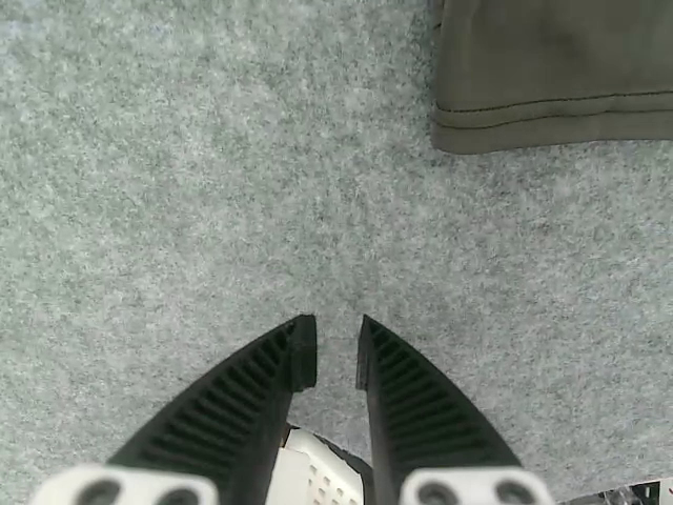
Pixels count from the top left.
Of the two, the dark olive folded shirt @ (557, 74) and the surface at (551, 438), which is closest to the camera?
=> the dark olive folded shirt @ (557, 74)
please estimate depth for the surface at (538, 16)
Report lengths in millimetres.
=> approximately 170 millimeters
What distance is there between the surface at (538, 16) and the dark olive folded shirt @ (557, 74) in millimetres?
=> approximately 23 millimeters
